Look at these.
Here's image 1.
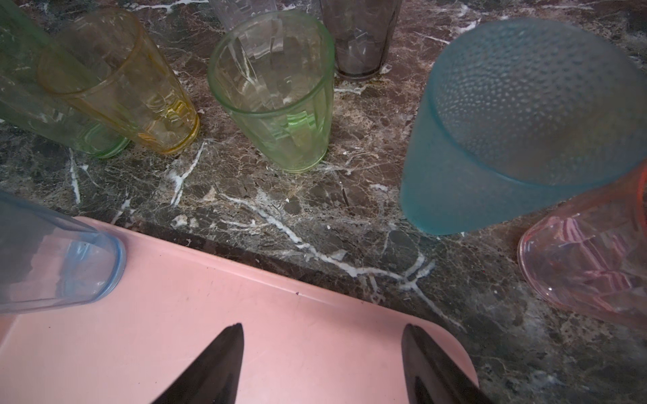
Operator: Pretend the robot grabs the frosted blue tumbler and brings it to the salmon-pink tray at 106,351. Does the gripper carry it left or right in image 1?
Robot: left
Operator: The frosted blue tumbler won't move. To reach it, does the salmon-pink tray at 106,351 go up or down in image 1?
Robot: up
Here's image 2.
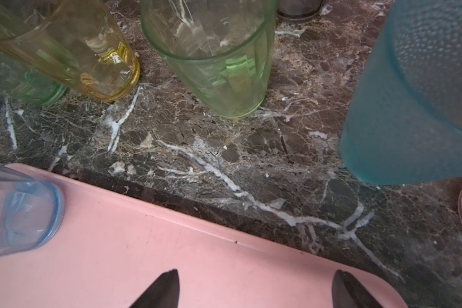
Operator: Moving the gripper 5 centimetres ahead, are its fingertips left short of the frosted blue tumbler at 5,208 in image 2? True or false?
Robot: true
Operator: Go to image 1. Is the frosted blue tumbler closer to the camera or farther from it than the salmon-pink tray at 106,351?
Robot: closer
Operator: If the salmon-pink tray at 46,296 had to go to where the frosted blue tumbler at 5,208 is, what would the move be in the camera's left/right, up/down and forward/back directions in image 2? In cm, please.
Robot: left by 0.3, up by 7.6, back by 2.7
